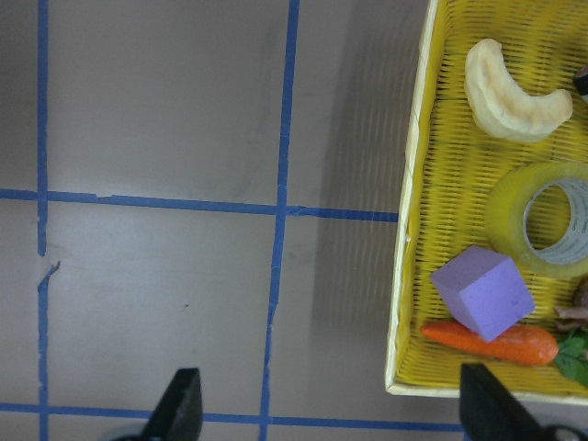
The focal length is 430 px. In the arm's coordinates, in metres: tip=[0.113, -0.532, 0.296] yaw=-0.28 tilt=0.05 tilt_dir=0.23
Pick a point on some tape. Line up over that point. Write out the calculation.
Tape: at (564, 259)
Spot straight below the gripper: (296, 255)
Gap right in the picture: about 0.257 m
Gap up in the picture: about -0.004 m
Picture right, in the arm's axes = (cos(yaw), sin(yaw)) = (cos(-0.28), sin(-0.28)) = (0.961, -0.276)
Picture up, in the arm's axes = (-sin(yaw), cos(yaw)) = (0.276, 0.961)
Move = gap right * picture right + gap up * picture up = 0.257 * (0.961, -0.276) + (-0.004) * (0.276, 0.961) = (0.246, -0.075) m
Goal = tip + move = (0.113, -0.532) + (0.246, -0.075) = (0.359, -0.607) m
Length of the move = sqrt(0.246^2 + (-0.075)^2) = 0.257 m
Lined up already (within 0.02 m)? 0.257 >= 0.02, so no
